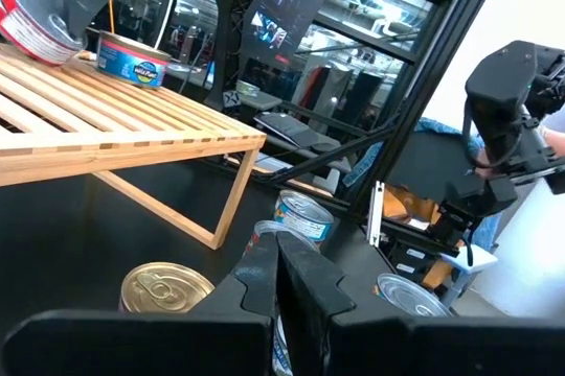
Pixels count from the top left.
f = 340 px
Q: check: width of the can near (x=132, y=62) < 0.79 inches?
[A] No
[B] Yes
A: [A] No
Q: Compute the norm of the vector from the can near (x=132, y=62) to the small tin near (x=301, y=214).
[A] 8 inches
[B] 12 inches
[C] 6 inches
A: [B] 12 inches
